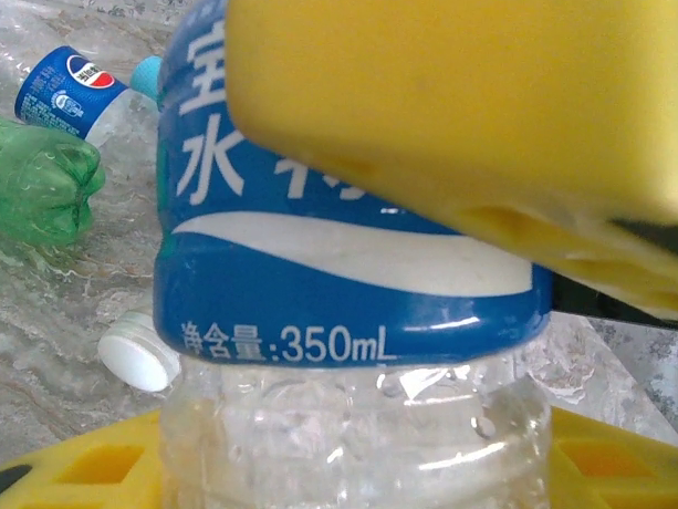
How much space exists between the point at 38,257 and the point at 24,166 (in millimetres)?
61

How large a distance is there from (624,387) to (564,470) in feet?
1.848

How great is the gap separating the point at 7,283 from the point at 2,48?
13.8cm

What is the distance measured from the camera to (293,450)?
53 mm

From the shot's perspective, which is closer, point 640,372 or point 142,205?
point 142,205

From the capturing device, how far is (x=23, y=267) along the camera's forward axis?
0.784 feet

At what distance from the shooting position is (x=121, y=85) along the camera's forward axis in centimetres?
28.3

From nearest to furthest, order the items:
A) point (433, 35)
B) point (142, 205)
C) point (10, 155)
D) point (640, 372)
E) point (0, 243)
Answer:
point (433, 35) → point (10, 155) → point (0, 243) → point (142, 205) → point (640, 372)

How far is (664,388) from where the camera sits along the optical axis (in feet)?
1.919

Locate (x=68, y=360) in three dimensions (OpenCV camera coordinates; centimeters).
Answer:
(-14.0, 5.4, 22.3)

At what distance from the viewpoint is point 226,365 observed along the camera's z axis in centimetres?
5.7

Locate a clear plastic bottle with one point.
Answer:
[317,291]

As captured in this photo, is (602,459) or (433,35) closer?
(433,35)

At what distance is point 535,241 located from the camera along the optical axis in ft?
0.144

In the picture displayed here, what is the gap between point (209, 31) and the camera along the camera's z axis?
0.177ft

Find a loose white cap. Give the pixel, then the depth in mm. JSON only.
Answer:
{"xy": [138, 353], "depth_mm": 200}

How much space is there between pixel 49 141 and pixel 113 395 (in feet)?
0.437

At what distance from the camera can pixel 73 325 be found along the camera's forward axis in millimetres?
234

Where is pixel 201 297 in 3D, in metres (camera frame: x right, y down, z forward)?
(-0.018, 0.006, 0.057)
